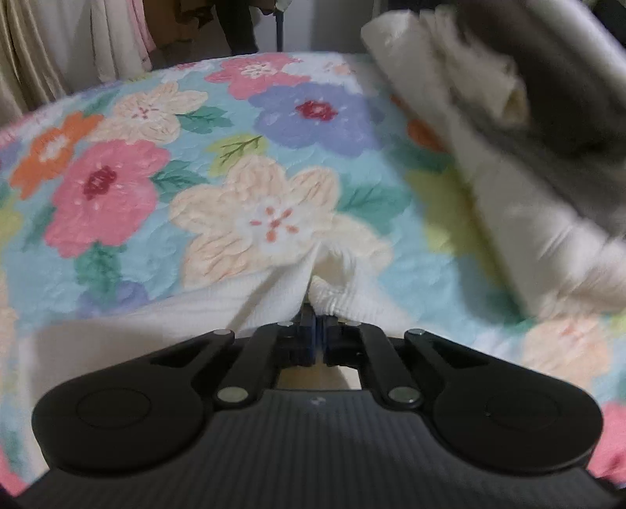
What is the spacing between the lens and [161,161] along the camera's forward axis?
0.848ft

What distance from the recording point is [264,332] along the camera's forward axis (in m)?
0.093

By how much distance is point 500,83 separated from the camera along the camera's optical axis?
0.572 ft

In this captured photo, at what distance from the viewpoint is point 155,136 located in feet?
0.922

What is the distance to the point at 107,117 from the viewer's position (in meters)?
0.314

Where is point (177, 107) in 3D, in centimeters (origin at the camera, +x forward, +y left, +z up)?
(31.7, 17.9, 17.5)

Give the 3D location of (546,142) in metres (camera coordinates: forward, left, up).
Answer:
(0.159, -0.173, 0.076)

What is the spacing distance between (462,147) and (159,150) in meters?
0.299

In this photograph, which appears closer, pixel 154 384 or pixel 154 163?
pixel 154 384

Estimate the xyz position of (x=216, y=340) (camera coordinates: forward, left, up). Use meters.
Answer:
(0.086, 0.031, -0.031)

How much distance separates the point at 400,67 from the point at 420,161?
0.141m

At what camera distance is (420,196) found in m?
0.255

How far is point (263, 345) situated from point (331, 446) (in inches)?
1.66

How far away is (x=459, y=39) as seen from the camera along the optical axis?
0.233 metres

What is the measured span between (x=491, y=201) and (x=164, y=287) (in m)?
0.257

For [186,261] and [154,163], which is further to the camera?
[154,163]

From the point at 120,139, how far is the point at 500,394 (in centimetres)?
39.3

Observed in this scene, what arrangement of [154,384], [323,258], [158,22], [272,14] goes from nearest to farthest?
[154,384] → [323,258] → [158,22] → [272,14]

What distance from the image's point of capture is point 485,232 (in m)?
0.232

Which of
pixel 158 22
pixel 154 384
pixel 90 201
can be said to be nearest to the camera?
pixel 154 384

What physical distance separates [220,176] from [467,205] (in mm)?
231

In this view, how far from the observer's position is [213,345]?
82 millimetres

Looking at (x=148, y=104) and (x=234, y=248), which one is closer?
(x=234, y=248)
